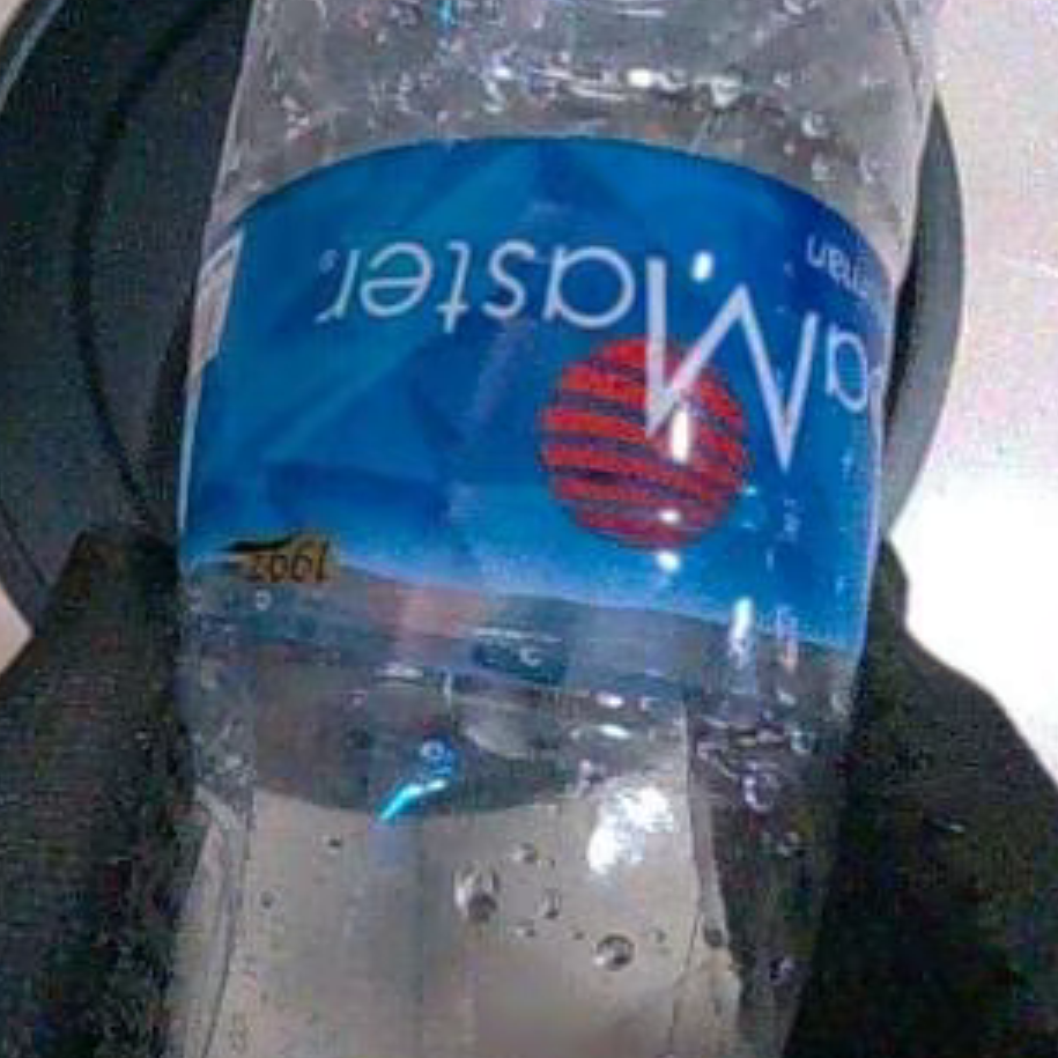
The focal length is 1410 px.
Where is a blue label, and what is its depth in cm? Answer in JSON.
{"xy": [511, 369], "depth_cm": 7.4}
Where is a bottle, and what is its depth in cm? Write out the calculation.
Location: (563, 206)
Endpoints: (190, 452), (875, 535)
Size in pixels = sqrt((875 - 190)^2 + (535 - 452)^2) = 690 px
Real size: about 3.9 cm
Depth = focal length * real size / size in pixels = 1410 * 3.9 / 690 = 8.0 cm
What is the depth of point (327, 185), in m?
0.082
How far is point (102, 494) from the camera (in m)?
0.375
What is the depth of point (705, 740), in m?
0.072
